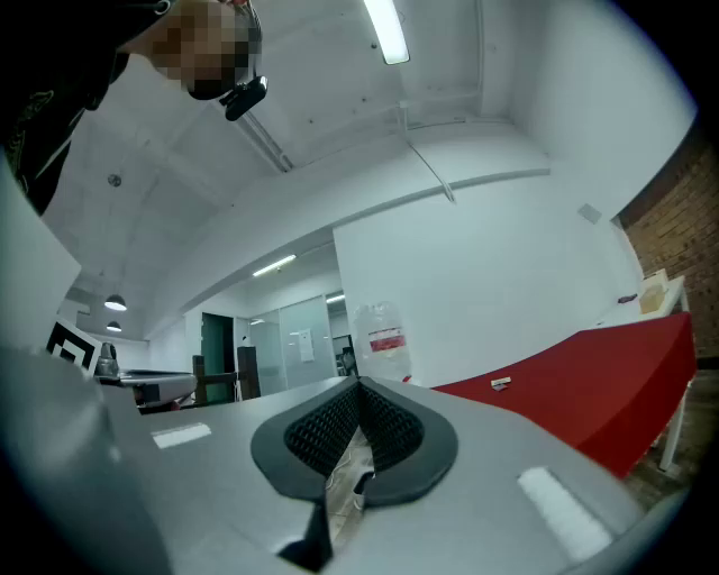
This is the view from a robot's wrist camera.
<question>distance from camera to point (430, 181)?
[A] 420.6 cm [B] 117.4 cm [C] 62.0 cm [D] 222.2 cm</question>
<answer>B</answer>
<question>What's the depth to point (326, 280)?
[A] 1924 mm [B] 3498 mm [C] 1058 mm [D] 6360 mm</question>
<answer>B</answer>
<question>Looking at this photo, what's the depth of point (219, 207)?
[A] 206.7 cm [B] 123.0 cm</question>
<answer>A</answer>
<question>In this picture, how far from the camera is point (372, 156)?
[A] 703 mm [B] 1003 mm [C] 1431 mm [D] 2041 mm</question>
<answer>C</answer>
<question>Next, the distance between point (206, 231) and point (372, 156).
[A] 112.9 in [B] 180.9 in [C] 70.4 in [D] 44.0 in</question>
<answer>A</answer>
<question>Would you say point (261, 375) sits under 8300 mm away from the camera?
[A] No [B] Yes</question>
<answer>B</answer>
